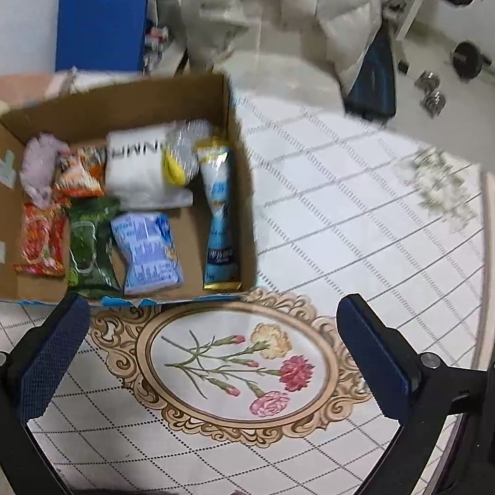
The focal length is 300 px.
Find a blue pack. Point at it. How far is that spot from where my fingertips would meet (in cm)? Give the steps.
Where the fingertips would meet: pixel (214, 292), depth ≈ 12.9 cm
Blue pack: pixel (147, 252), depth ≈ 32.6 cm
Ahead = object depth - fingertip depth = 32.6 - 12.9 = 19.7 cm
Right of the fingertips ≈ -7.3 cm
Down from the fingertips ≈ 1.1 cm
Straight-line distance = sqrt(ahead^2 + right^2 + down^2) = sqrt(19.7^2 + (-7.3)^2 + 1.1^2) = 21.0 cm
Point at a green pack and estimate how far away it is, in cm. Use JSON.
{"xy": [89, 250], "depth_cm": 32.6}
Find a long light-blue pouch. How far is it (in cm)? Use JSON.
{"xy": [222, 216], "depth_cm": 32.6}
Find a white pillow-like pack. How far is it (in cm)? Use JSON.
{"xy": [137, 168], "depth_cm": 34.1}
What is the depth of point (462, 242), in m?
0.360
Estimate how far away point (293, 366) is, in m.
0.324
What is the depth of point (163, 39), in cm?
87.3
